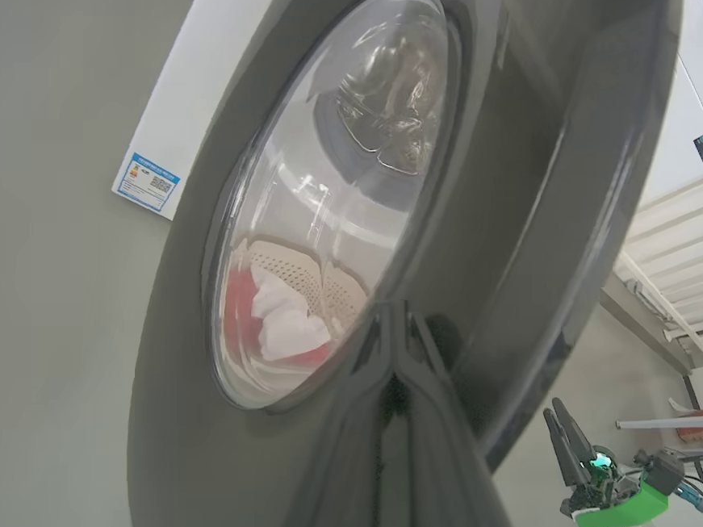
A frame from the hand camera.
Input: As seen in the photo, which lies farther from the camera: point column 59, row 423 or point column 10, row 77?
Output: Point column 10, row 77
Input: please estimate depth for point column 688, row 333
In millimeters, please.
Output: 2083mm
Input: Camera distance of point column 660, row 259 in millimeters?
Output: 1901mm
Input: Quick one: point column 43, row 118 or point column 654, row 254, which is farther out from the camera?
Output: Point column 654, row 254
Input: Distance of point column 5, row 415 from the lens in millimeters?
Output: 505mm
Input: I'm wondering how far point column 5, row 415 is from point column 688, row 333. In millimeters, please.
Output: 2918mm
